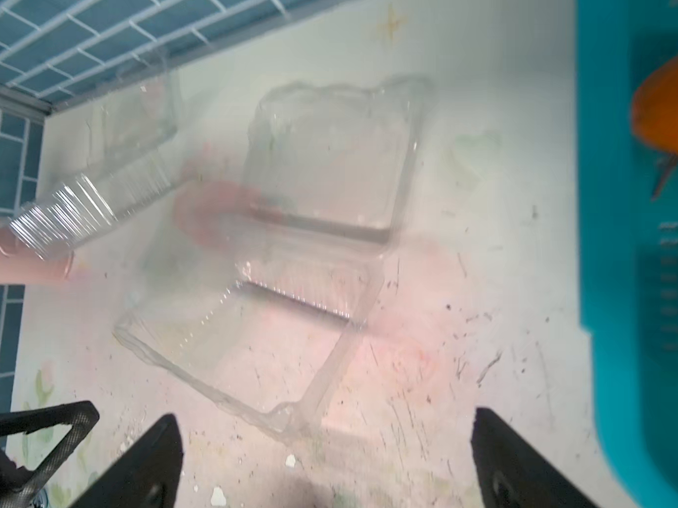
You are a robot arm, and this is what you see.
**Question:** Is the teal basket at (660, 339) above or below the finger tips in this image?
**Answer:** above

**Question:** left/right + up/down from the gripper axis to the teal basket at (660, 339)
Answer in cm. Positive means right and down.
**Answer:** [20.4, 5.3]

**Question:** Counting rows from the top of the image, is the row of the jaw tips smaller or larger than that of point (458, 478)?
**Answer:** smaller

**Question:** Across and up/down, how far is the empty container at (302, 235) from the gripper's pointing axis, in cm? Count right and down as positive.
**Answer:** [-1.7, 6.1]

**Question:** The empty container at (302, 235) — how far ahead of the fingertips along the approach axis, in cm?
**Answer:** 23.2

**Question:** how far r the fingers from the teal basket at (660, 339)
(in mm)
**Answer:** 230

